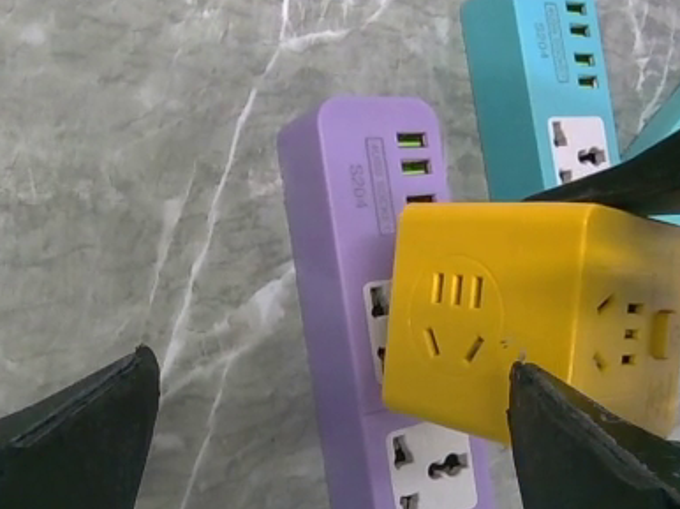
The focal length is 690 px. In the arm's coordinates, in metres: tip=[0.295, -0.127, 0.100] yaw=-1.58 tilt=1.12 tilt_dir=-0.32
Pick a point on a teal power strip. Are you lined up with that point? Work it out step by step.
Teal power strip: pixel (531, 27)
Where the gripper would land if lowered straight down: (196, 377)
Offset right in the image ≈ 0.116 m
Offset up in the image ≈ 0.139 m
Image right, in the arm's axes = (cos(yaw), sin(yaw)) = (cos(-1.58), sin(-1.58)) = (-0.009, -1.000)
Image up, in the arm's axes = (-sin(yaw), cos(yaw)) = (1.000, -0.009)
Move = offset right * image right + offset up * image up = 0.116 * (-0.009, -1.000) + 0.139 * (1.000, -0.009) = (0.138, -0.117) m
Goal = tip + move = (0.295, -0.127) + (0.138, -0.117) = (0.433, -0.244) m
Length of the move = sqrt(0.138^2 + (-0.117)^2) = 0.181 m
Lined up (within 0.02 m)? 0.181 >= 0.02, so no
